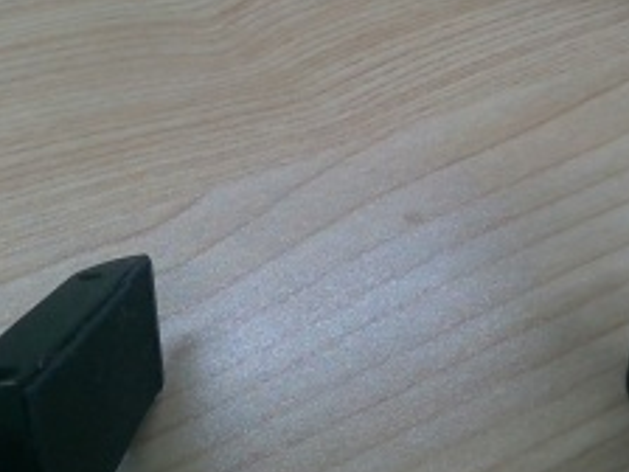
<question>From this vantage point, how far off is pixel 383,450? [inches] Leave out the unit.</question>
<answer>3.8</answer>
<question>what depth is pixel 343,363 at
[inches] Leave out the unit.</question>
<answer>4.1</answer>
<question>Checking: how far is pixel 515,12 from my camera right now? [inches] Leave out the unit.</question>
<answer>5.7</answer>
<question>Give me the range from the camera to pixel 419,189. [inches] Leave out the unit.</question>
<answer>4.8</answer>
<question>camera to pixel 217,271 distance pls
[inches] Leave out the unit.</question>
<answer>4.5</answer>
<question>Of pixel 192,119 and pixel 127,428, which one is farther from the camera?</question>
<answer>pixel 192,119</answer>
